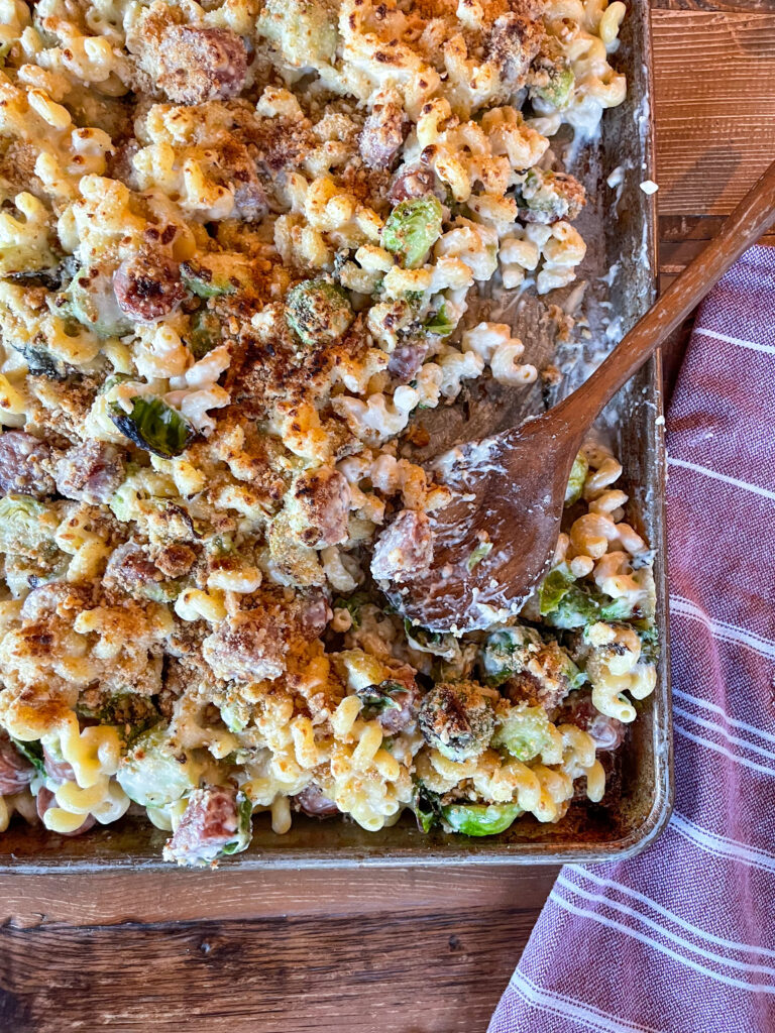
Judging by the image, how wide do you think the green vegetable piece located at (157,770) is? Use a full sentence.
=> The width of the green vegetable piece located at (157,770) is 31 mm.
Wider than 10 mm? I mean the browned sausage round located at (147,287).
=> Yep
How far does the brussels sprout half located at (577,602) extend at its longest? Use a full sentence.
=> The longest visible dimension of the brussels sprout half located at (577,602) is 41 mm.
